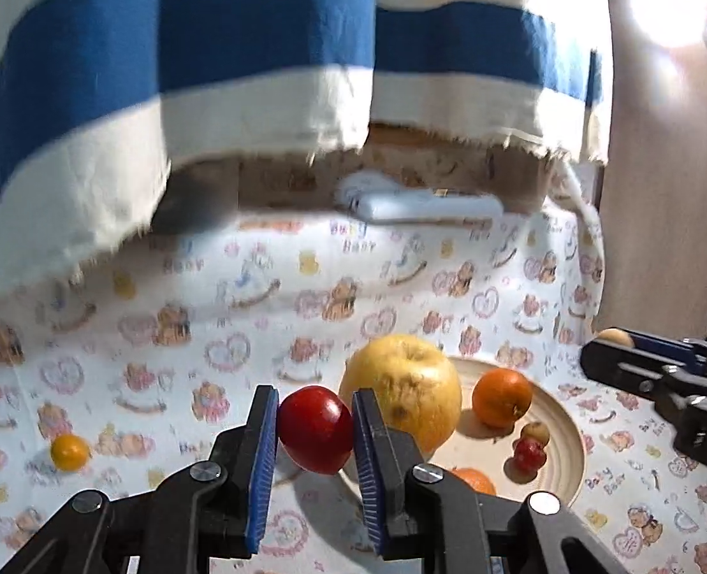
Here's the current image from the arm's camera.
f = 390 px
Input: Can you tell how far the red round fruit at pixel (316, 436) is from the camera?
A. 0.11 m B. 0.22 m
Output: A
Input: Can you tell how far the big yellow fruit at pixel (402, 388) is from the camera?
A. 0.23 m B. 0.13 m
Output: A
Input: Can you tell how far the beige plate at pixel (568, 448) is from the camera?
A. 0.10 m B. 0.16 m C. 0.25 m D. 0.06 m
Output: C
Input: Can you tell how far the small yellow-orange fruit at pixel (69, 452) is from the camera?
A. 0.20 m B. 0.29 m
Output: A
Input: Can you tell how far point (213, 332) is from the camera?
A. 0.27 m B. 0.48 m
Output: A
